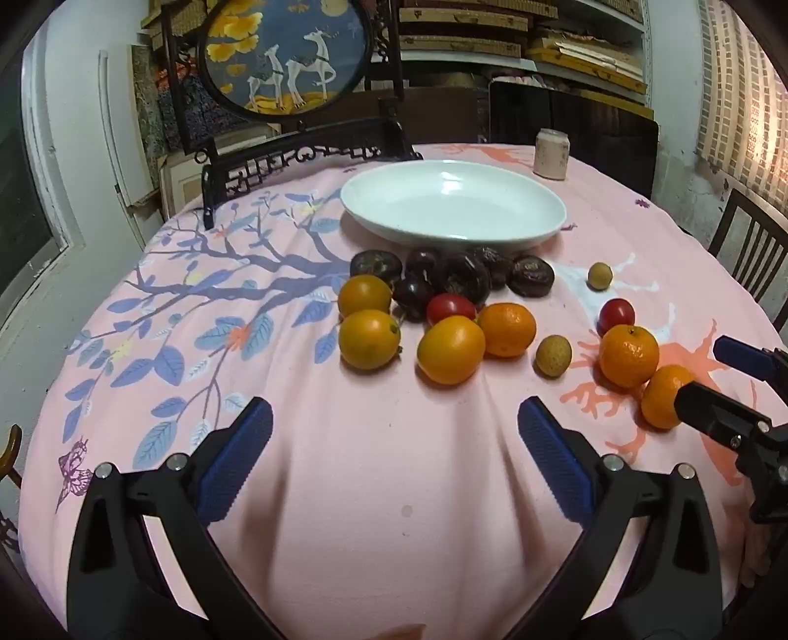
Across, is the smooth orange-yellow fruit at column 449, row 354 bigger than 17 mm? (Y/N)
Y.

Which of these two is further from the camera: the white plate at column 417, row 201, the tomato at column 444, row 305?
The white plate lies farther out.

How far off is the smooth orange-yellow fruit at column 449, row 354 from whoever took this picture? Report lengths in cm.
Estimated at 15.8 cm.

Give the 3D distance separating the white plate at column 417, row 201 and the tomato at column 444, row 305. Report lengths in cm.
I get 22.0 cm.

